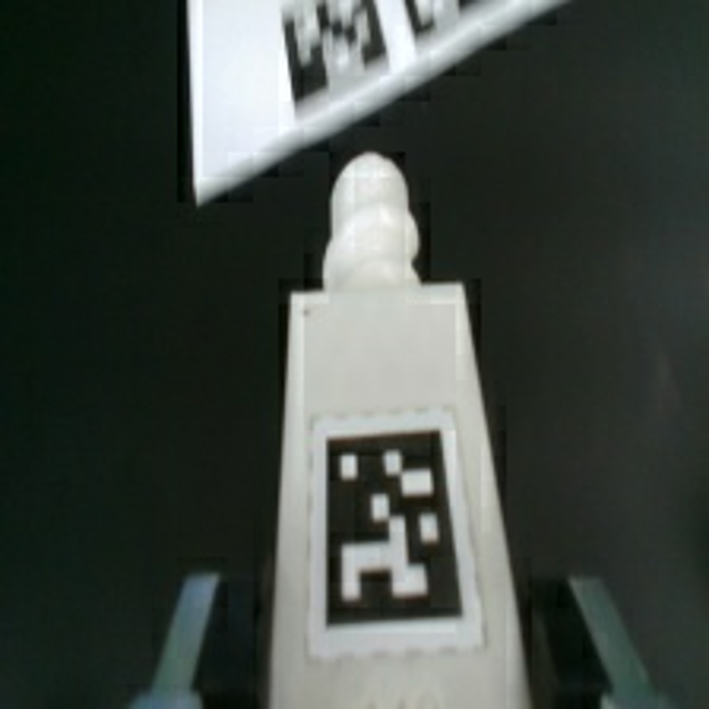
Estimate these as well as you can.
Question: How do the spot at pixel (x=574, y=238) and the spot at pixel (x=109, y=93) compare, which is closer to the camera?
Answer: spot at pixel (x=574, y=238)

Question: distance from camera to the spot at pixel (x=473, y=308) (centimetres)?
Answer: 19.4

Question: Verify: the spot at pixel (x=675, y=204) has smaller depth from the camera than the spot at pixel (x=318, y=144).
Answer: yep

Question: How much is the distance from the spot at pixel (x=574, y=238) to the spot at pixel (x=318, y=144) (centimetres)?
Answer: 11.9

